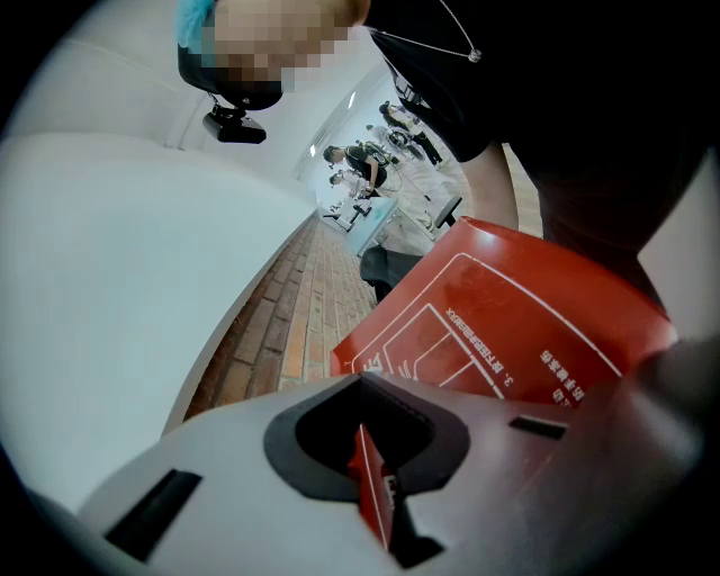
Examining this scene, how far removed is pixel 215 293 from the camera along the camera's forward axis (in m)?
0.237

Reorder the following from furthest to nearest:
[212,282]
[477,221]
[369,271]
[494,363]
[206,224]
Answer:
1. [369,271]
2. [206,224]
3. [212,282]
4. [477,221]
5. [494,363]

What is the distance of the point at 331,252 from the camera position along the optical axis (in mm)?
1457

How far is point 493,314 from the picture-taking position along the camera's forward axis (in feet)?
0.247

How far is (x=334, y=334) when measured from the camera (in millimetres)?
584

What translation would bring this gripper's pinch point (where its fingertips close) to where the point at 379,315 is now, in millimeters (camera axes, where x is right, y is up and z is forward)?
(12, 29, 39)

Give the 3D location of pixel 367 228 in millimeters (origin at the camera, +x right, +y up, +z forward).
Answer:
(127, 784, 2123)

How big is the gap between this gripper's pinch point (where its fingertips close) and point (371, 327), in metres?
0.042

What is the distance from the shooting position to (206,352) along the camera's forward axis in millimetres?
176

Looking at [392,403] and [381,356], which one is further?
[381,356]

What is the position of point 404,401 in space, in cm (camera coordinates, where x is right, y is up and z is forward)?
(2.2, -5.2, 6.8)

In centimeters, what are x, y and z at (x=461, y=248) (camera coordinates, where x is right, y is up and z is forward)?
(8.0, 3.1, 11.5)

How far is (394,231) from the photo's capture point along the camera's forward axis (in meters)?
2.808

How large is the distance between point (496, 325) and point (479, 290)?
0.082 feet

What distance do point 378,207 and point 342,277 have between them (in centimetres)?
153.0

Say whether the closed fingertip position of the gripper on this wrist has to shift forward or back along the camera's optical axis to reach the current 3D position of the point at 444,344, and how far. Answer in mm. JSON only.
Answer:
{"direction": "back", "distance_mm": 20}

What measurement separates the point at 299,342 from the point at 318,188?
12.018 feet

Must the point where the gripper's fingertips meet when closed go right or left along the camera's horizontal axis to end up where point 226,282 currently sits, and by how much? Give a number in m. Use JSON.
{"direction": "left", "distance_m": 0.255}

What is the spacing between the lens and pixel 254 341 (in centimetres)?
36.5

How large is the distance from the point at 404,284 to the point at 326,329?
0.484 metres

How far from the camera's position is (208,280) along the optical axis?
245mm

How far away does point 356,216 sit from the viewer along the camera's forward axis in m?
2.839

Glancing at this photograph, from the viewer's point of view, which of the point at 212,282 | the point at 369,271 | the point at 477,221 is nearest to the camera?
the point at 477,221

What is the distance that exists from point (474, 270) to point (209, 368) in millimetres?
424

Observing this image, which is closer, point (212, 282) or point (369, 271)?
point (212, 282)

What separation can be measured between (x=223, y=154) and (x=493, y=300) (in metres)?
3.153

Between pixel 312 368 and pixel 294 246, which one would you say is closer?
pixel 312 368
